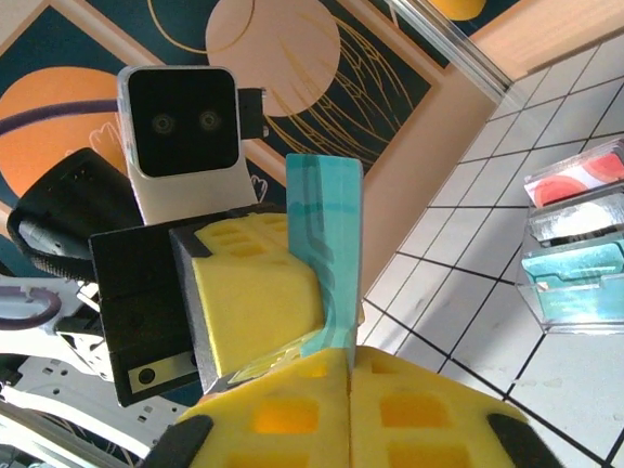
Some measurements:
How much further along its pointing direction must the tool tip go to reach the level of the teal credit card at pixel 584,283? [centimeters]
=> Looks like 19.9 centimeters.
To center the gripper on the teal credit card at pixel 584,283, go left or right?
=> Confirmed: right.
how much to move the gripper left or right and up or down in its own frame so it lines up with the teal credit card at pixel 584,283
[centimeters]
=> It's 18.6 centimeters right and 12.1 centimeters down.
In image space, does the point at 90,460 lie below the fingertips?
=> Yes.
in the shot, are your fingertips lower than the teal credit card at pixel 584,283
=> Yes.
